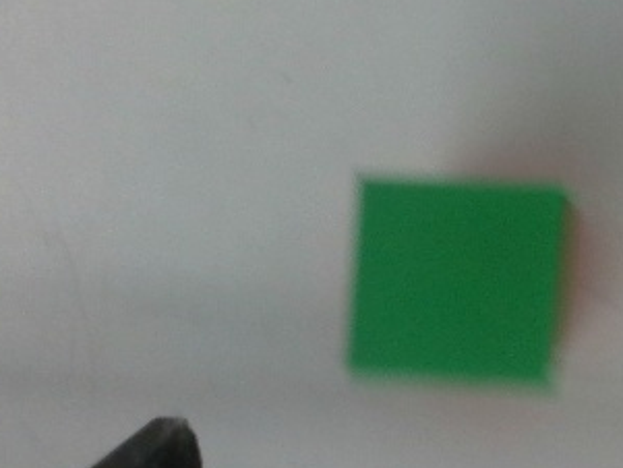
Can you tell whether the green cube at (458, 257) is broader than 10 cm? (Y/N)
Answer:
N.
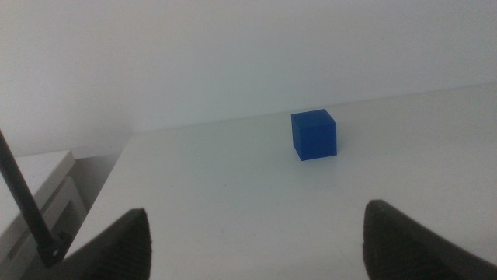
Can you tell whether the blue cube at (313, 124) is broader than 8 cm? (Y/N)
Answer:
N.
